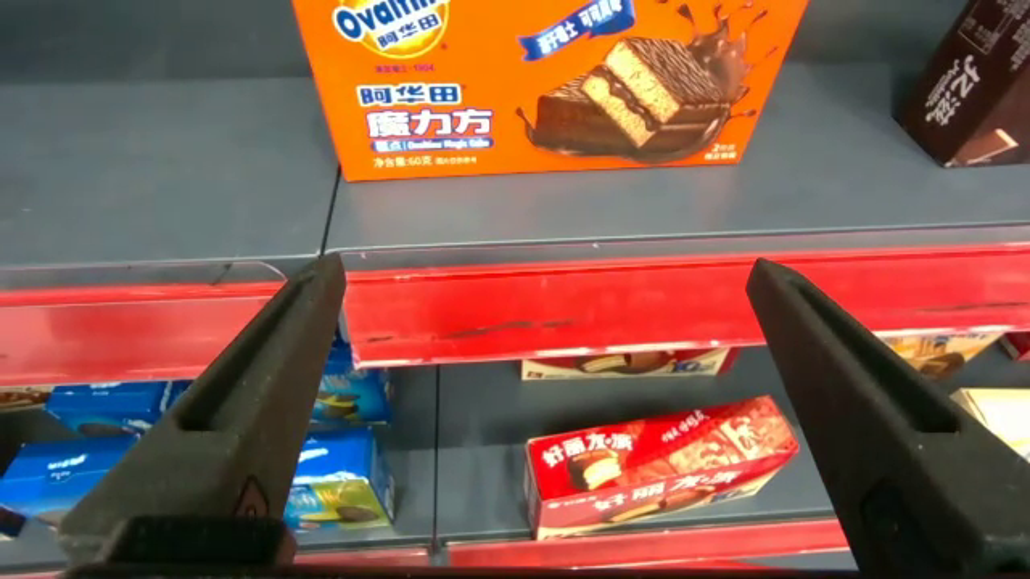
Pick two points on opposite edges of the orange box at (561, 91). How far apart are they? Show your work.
Actual size ≈ 17.3 cm
Edges: (317, 91), (770, 91)
Size in the image = 770 - 317 = 453 px
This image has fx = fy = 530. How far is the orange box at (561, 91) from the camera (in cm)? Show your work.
Distance from the camera = focal length * actual size / size in the image = 530 * 17.3 / 453 = 20.2 cm
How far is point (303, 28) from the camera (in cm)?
17.6
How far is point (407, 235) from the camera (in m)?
0.20
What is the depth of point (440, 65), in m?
0.19
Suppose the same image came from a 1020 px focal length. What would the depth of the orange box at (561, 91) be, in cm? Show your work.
Distance from the camera = focal length * actual size / size in the image = 1020 * 17.3 / 453 = 39.0 cm
